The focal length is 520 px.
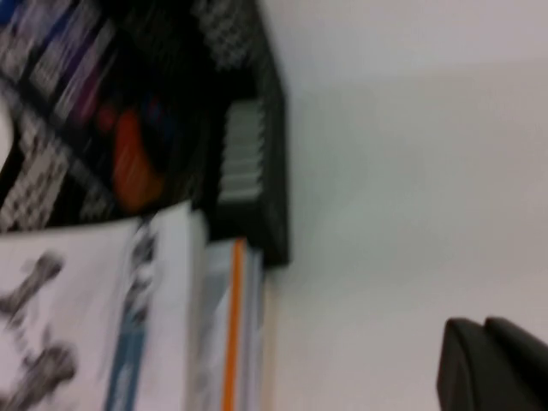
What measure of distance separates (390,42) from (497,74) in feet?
0.396

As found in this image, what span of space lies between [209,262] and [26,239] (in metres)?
0.170

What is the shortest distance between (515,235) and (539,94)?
187 mm

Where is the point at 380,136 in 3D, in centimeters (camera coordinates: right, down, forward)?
(11.4, -8.6, 54.8)

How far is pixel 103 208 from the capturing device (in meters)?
0.473

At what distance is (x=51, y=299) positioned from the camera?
15.96 inches

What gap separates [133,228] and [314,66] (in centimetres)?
29.9

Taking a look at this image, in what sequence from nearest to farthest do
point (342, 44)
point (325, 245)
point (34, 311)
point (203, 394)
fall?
point (203, 394), point (34, 311), point (325, 245), point (342, 44)

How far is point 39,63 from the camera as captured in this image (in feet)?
1.290

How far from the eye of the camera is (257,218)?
0.403 meters

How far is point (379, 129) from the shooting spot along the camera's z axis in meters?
0.554

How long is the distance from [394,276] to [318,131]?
0.663 feet

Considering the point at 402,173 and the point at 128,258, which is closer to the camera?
the point at 128,258

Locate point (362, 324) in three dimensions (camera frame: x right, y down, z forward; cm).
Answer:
(7.3, 8.6, 41.9)

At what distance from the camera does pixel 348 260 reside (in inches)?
18.08

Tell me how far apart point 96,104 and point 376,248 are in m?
0.272

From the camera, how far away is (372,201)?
1.626 ft

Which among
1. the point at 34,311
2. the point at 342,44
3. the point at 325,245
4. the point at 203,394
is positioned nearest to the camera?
the point at 203,394

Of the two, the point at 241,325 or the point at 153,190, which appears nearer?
the point at 241,325

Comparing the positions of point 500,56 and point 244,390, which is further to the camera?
point 500,56

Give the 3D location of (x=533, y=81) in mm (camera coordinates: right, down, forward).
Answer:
(276, -144, 553)

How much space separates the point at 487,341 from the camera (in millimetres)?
101

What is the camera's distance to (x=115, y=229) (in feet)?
1.425
